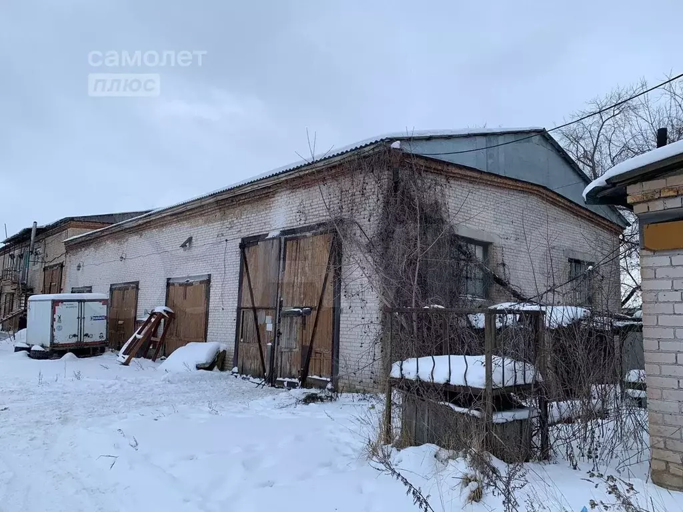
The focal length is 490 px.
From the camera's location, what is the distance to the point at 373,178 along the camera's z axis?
8867 millimetres

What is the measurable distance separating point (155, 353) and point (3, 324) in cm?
2362

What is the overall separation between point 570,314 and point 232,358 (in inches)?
330

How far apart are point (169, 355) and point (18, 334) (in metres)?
10.8

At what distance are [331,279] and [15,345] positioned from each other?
42.7ft

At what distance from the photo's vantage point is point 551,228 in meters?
11.8

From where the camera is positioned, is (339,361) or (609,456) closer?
(609,456)

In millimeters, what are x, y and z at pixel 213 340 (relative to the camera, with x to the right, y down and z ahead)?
(-3189, 2096, 12281)

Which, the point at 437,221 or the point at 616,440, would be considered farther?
the point at 437,221

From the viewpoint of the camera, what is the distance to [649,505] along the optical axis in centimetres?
332

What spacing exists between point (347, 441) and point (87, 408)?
424cm

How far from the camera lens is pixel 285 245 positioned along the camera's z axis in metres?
10.5

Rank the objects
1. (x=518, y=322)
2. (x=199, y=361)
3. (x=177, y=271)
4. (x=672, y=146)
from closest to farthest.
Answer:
(x=672, y=146) → (x=518, y=322) → (x=199, y=361) → (x=177, y=271)

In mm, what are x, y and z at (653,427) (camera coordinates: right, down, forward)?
(2393, 1310, 3787)

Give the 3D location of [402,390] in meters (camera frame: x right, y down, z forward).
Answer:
(0.60, 1.32, 4.87)

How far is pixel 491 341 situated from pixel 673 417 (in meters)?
1.40

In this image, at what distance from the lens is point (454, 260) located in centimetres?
902

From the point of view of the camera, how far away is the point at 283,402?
7.79 metres

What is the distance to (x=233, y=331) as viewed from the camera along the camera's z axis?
38.5 feet

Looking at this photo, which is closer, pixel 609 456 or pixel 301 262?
pixel 609 456

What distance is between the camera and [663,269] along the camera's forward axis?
12.7 ft

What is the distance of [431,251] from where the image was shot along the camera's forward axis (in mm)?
8570

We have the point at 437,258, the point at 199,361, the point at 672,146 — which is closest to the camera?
the point at 672,146
